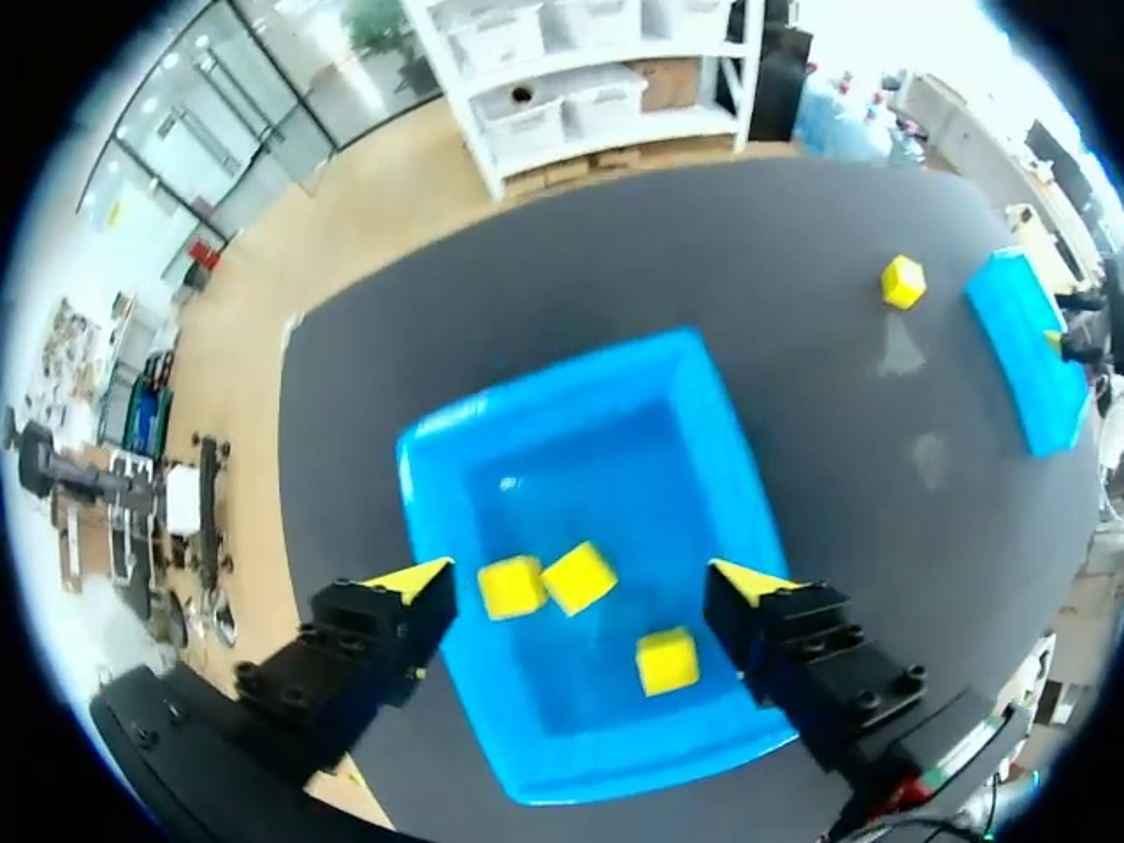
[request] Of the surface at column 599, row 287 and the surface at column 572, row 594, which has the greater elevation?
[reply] the surface at column 572, row 594
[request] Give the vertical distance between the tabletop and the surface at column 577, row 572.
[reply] about 3.4cm
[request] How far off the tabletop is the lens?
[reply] about 23.9cm
